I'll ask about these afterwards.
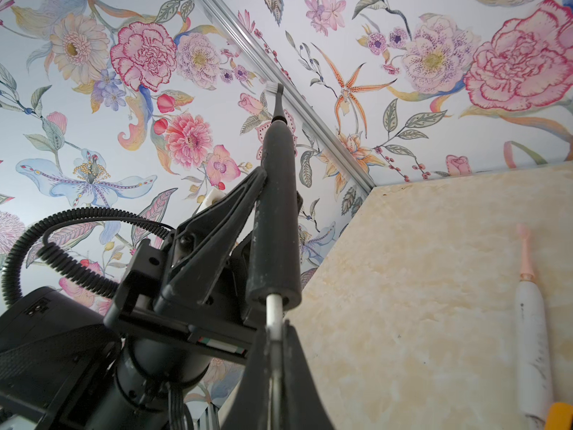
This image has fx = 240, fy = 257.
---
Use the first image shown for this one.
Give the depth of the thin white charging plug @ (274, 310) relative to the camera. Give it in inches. Around 3.6 inches
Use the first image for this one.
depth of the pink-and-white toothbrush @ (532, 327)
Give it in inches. Around 10.5 inches
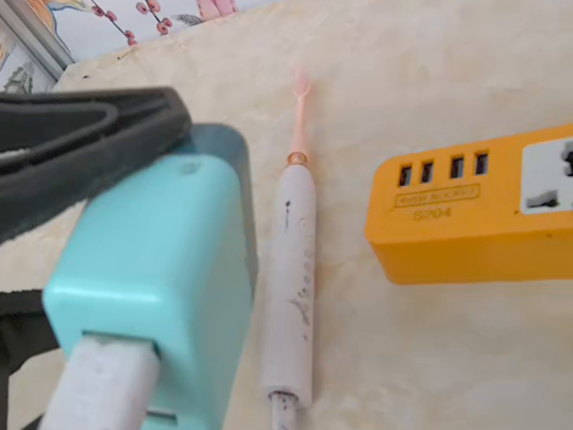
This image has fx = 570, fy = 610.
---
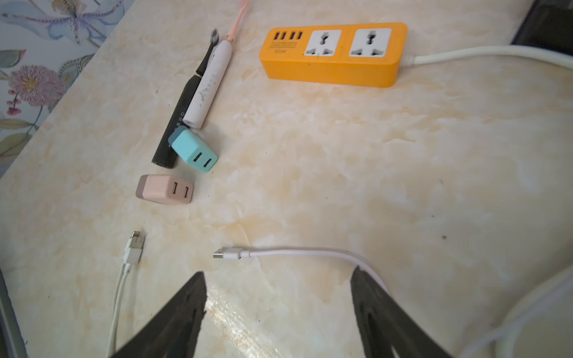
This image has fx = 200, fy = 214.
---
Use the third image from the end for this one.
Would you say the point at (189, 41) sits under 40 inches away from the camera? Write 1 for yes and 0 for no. 1
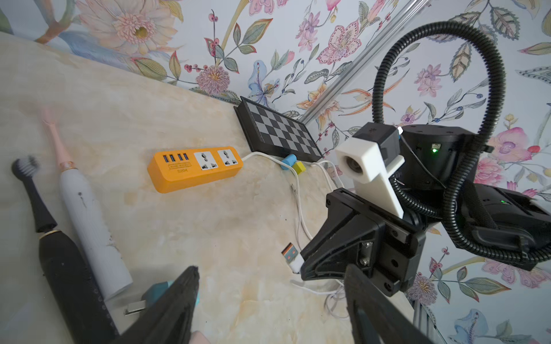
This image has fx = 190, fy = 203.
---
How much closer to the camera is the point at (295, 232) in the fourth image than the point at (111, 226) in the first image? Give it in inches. 5.2 inches
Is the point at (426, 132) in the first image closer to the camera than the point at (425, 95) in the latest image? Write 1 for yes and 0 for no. 1
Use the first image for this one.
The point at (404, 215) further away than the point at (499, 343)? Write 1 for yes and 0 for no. 1
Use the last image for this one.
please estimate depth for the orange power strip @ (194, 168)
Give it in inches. Around 11.8 inches
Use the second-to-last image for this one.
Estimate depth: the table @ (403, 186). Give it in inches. Around 7.1 inches
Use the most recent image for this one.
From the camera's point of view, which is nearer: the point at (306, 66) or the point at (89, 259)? The point at (89, 259)
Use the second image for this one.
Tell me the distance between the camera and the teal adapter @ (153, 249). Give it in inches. Around 3.3 inches
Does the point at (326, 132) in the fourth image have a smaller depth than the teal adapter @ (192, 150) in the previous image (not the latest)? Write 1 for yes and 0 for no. 0
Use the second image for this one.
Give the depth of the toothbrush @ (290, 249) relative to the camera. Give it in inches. Around 12.0 inches
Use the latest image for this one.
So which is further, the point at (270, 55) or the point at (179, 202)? The point at (270, 55)
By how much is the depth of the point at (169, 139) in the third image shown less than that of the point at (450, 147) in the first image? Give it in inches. 10.4 inches
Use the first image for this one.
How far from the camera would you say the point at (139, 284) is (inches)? Around 5.0 inches
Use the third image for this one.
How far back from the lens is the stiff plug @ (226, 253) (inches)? Around 8.3 inches
